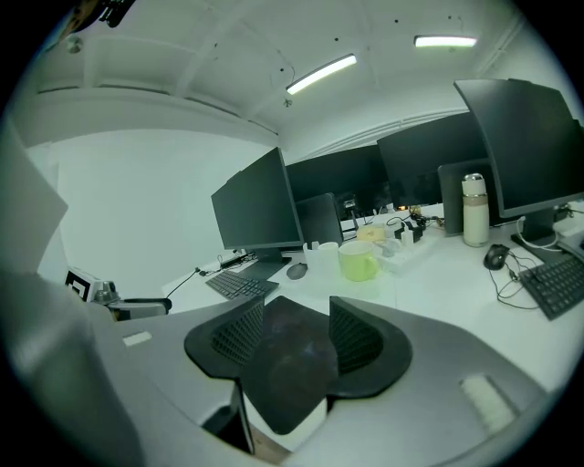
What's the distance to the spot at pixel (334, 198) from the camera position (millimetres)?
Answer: 543 mm
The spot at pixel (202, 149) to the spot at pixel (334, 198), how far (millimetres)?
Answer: 2206 mm
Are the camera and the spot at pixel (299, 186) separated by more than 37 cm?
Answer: yes
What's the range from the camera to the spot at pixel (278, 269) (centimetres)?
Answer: 55.5 cm
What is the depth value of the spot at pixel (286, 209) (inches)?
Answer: 16.5 in
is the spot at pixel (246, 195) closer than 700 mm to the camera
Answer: yes
